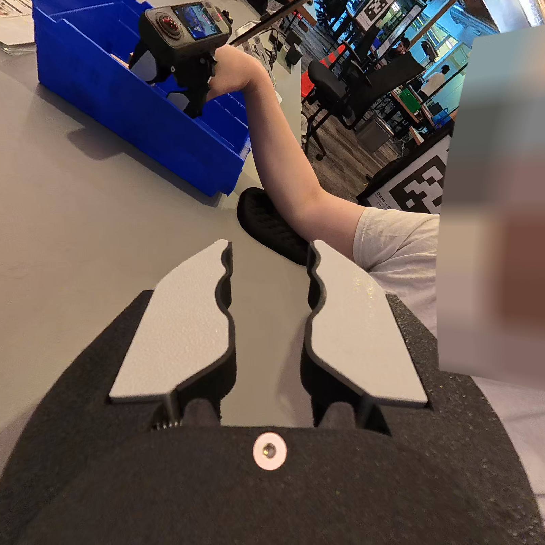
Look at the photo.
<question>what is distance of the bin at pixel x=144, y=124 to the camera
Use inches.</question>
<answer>14.4 in.</answer>
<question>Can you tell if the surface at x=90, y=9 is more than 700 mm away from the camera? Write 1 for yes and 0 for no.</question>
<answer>0</answer>
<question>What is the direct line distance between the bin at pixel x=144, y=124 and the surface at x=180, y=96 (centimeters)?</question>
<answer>6.3 cm.</answer>
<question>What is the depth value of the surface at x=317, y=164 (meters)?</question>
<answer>2.591 m.</answer>
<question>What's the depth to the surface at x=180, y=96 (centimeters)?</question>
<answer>36.0 cm.</answer>
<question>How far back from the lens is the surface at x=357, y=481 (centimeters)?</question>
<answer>4.8 cm.</answer>
